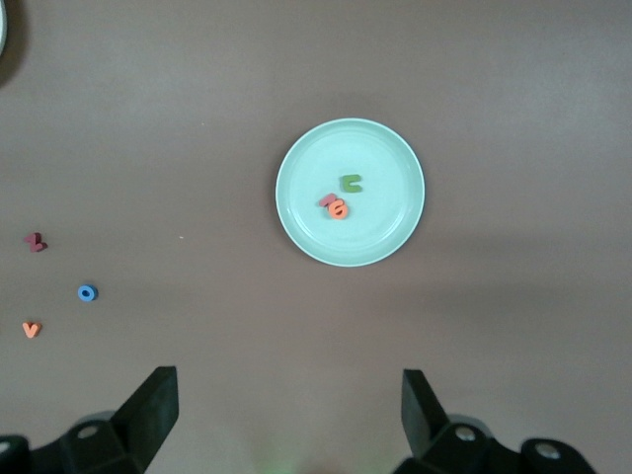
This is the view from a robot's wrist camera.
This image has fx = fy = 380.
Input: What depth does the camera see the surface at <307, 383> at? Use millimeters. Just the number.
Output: 605
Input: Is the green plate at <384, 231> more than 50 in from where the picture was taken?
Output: nope
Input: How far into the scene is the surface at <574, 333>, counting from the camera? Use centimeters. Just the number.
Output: 57.4
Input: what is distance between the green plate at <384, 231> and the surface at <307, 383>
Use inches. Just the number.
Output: 10.7
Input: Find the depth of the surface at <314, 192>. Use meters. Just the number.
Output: 0.529
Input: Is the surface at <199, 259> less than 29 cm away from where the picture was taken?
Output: nope
